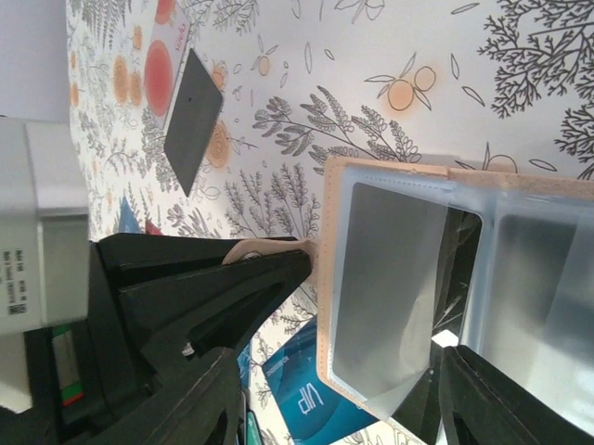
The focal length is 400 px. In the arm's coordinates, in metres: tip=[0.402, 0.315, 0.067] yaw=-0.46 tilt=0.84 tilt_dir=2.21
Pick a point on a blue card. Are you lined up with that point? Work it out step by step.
Blue card: pixel (322, 417)
Spot straight below the gripper: (457, 317)
Offset right in the picture ≈ -0.077 m
Offset up in the picture ≈ -0.072 m
Picture right, in the arm's axes = (cos(yaw), sin(yaw)) = (cos(-0.46), sin(-0.46)) = (0.896, -0.444)
Picture up, in the arm's axes = (-sin(yaw), cos(yaw)) = (0.444, 0.896)
Move = offset right × picture right + offset up × picture up = -0.077 × (0.896, -0.444) + (-0.072) × (0.444, 0.896) = (-0.101, -0.030) m
New position = tip + move = (0.402, 0.315) + (-0.101, -0.030) = (0.301, 0.285) m
Length of the move = √((-0.101)² + (-0.030)²) = 0.105 m
Lined up (within 0.02 m)? 0.105 ≥ 0.02, so no
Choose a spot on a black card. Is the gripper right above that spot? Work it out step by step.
Black card: pixel (200, 97)
Spot straight below the gripper: (457, 317)
Offset right in the picture ≈ -0.182 m
Offset up in the picture ≈ 0.101 m
Picture right, in the arm's axes = (cos(yaw), sin(yaw)) = (cos(-0.46), sin(-0.46)) = (0.896, -0.444)
Picture up, in the arm's axes = (-sin(yaw), cos(yaw)) = (0.444, 0.896)
Move = offset right × picture right + offset up × picture up = -0.182 × (0.896, -0.444) + 0.101 × (0.444, 0.896) = (-0.118, 0.171) m
New position = tip + move = (0.402, 0.315) + (-0.118, 0.171) = (0.284, 0.486) m
Length of the move = √((-0.118)² + 0.171²) = 0.208 m
Lined up (within 0.02 m)? 0.208 ≥ 0.02, so no
